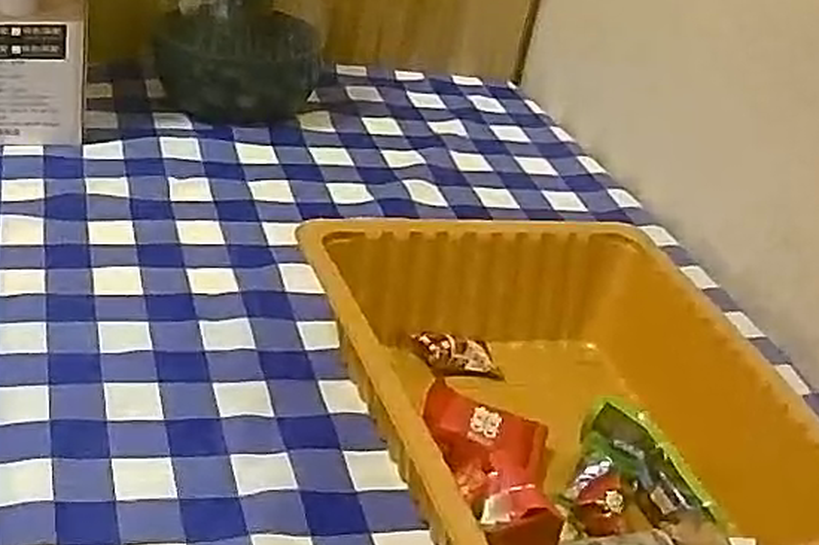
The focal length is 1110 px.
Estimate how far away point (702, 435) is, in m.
0.551
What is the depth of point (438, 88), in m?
0.926
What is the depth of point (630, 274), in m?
0.612
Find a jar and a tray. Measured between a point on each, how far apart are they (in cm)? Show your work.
Jar: at (236, 39), depth ≈ 77.1 cm
Tray: at (582, 316), depth ≈ 63.2 cm
Offset across the image ≈ 29.7 cm
Depth offset = 77.1 - 63.2 = 13.9 cm
Total distance = √(offset across the image² + depth offset²) = √(29.7² + 13.9²) = 32.8 cm
